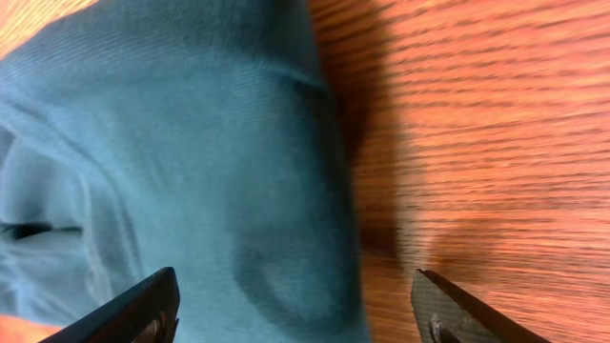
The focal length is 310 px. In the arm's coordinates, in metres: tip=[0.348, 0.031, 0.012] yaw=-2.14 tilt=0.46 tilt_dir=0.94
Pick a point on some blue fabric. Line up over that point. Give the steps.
Blue fabric: at (172, 161)
Where the gripper would land: (310, 271)
Offset right in the picture ≈ -0.061 m
Offset up in the picture ≈ 0.026 m
Picture right, in the arm's axes = (cos(yaw), sin(yaw)) = (cos(-2.14), sin(-2.14)) = (-0.539, -0.842)
Picture up, in the arm's axes = (-sin(yaw), cos(yaw)) = (0.842, -0.539)
Move = offset right × picture right + offset up × picture up = -0.061 × (-0.539, -0.842) + 0.026 × (0.842, -0.539) = (0.055, 0.037) m
New position = tip + move = (0.348, 0.031) + (0.055, 0.037) = (0.403, 0.068) m
Distance to move = √(0.055² + 0.037²) = 0.066 m
Already lined up (within 0.02 m)? 0.066 ≥ 0.02, so no
